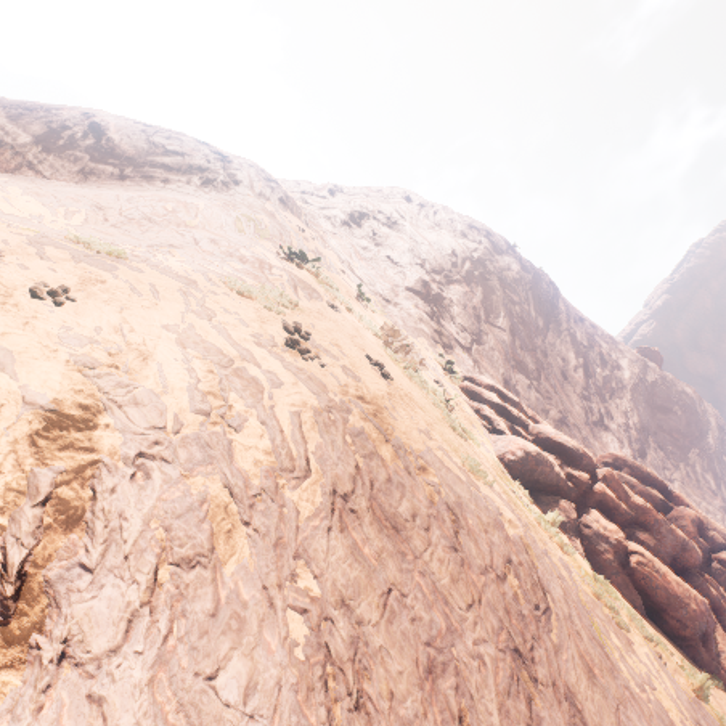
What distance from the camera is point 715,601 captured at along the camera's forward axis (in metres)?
17.2

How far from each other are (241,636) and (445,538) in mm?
3562

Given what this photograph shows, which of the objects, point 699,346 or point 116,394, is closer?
point 116,394

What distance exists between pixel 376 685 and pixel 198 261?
8.86 m

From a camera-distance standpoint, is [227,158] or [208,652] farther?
[227,158]

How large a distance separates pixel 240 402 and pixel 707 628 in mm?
16073

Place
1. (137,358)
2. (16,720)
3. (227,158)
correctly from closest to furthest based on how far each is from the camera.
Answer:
(16,720) < (137,358) < (227,158)

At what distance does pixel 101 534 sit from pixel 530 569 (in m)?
6.38

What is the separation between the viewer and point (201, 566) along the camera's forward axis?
3899mm

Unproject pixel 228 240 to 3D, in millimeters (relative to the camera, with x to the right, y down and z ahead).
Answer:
(-3810, -3496, 14052)

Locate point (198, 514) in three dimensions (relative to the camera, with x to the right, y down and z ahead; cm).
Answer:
(-133, 120, 415)

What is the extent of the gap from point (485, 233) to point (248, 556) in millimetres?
37571

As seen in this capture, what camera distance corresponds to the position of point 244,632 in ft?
12.8

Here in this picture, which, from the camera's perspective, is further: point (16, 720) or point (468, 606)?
point (468, 606)

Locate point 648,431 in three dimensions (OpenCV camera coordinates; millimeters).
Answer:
(25447, 5900, 48733)

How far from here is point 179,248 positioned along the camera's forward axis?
1198 cm

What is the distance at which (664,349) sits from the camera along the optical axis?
71570 millimetres

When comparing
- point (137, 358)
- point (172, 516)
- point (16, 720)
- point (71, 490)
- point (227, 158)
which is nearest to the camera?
point (16, 720)

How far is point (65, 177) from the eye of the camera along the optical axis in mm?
18364

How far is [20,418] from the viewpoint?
346 cm

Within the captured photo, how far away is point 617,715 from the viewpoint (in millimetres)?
7310

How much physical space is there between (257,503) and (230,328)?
3188mm

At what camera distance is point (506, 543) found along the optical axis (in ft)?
26.0
